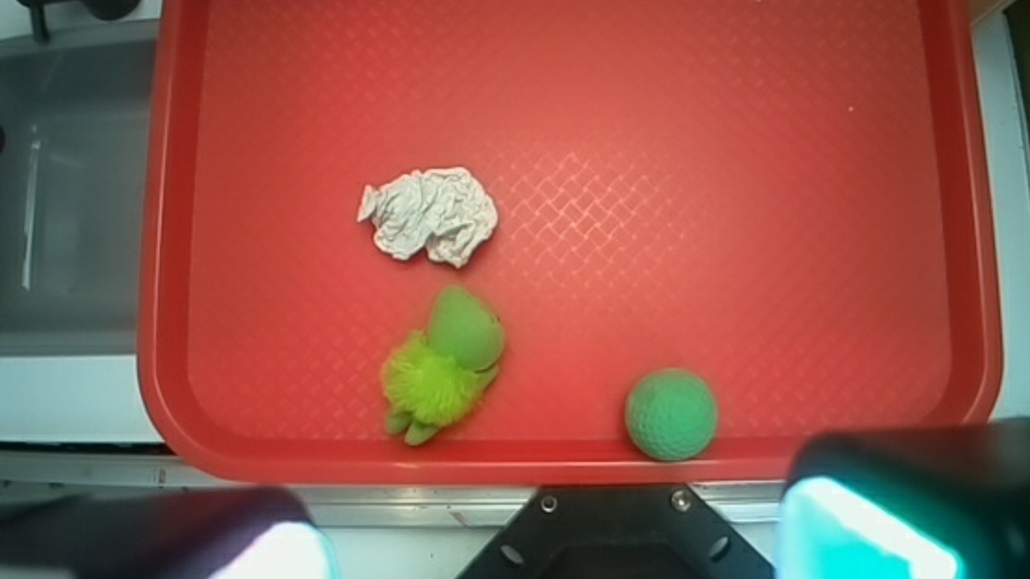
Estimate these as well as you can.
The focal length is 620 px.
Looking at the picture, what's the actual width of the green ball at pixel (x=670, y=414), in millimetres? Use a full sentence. A gripper closing on the green ball at pixel (x=670, y=414) needs an opening of about 41 mm.
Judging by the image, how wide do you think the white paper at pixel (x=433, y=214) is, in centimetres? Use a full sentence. The white paper at pixel (x=433, y=214) is approximately 4.2 cm in width.
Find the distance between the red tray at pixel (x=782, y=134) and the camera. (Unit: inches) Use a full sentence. The estimated depth of the red tray at pixel (x=782, y=134) from the camera is 12.1 in.
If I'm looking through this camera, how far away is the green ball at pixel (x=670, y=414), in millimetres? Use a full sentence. The green ball at pixel (x=670, y=414) appears at a camera distance of 268 mm.
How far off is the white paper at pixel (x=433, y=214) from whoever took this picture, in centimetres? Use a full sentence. The camera sees the white paper at pixel (x=433, y=214) at a depth of 29.1 cm.
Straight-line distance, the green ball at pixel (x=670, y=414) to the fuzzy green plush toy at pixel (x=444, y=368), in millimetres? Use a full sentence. The fuzzy green plush toy at pixel (x=444, y=368) lies at a distance from the green ball at pixel (x=670, y=414) of about 101 mm.
